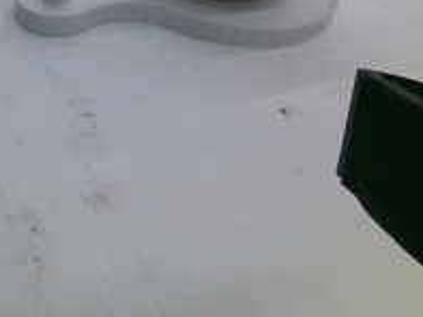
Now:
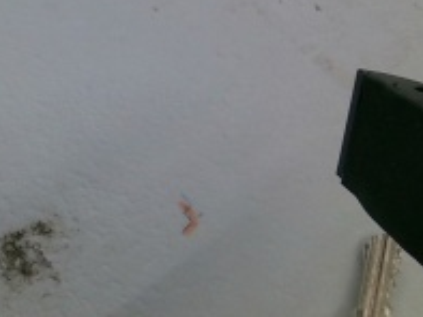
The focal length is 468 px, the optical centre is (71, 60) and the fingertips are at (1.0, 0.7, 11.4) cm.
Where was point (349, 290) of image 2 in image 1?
out of view
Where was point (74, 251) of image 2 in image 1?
out of view
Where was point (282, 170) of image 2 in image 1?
out of view
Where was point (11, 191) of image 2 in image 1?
[165, 305]
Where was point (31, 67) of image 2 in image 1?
[186, 197]
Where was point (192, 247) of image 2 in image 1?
out of view
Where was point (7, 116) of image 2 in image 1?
[164, 236]
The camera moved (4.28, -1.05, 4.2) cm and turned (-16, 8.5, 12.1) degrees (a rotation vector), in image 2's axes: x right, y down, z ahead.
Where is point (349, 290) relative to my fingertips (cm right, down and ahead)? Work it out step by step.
In image 1: out of view, so can't triangulate
Depth by eye ≈ 14.4 cm
Right of the camera ≈ 8.7 cm
Down from the camera ≈ 7.2 cm
Offset = (right, down, depth) − fingertips = (8.7, 7.2, 14.4) − (1.0, 0.7, 11.4) = (7.7, 6.5, 3.0) cm
Would closing now pinch that exact spot? no
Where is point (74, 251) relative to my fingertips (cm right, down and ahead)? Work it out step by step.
In image 1: out of view, so can't triangulate
Depth by eye ≈ 15.0 cm
Right of the camera = (x − centre x) × depth ÷ focal length = (74 − 71) × 15.0 ÷ 468 = 0.1 cm
Down from the camera = (y − centre y) × depth ÷ focal length = (251 − 60) × 15.0 ÷ 468 = 6.1 cm
Offset = (right, down, depth) − fingertips = (0.1, 6.1, 15.0) − (1.0, 0.7, 11.4) = (-0.9, 5.4, 3.6) cm
Would closing now pinch that exact spot? no
